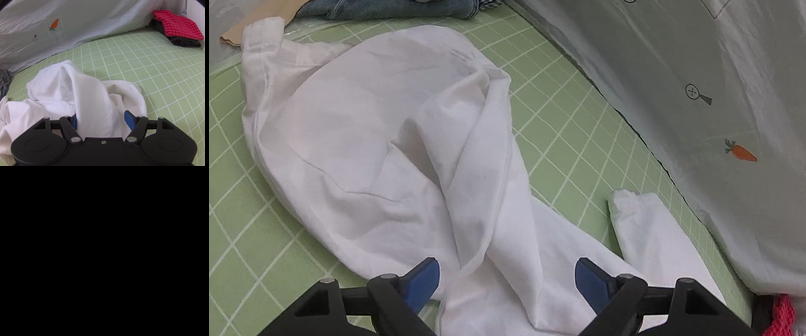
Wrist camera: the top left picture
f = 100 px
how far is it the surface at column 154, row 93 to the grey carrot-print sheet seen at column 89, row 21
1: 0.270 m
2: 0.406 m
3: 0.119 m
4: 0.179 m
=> 2
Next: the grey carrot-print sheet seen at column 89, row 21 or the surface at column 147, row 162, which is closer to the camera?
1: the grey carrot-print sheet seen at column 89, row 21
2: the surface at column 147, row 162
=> 2
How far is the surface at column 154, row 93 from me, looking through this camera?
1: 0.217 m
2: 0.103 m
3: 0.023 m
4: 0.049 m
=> 1
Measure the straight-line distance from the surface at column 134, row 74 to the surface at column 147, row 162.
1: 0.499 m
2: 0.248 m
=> 2
